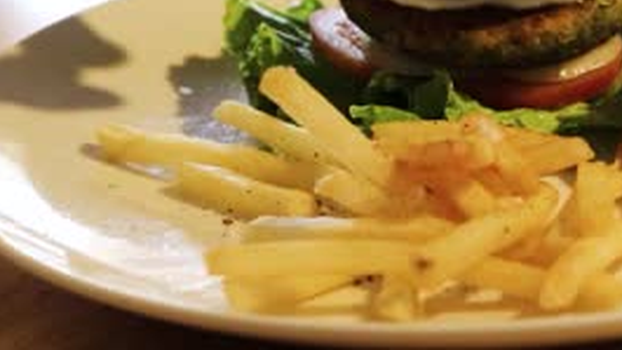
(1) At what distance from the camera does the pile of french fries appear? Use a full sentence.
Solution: The pile of french fries is at a depth of 55.9 centimeters.
